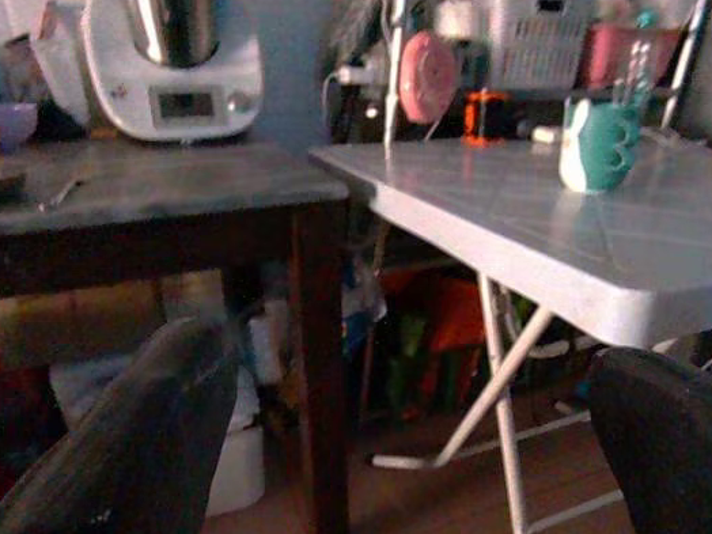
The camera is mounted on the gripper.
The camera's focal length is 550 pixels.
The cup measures 8.0 cm across.
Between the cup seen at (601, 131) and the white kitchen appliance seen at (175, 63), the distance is 71.8 cm.
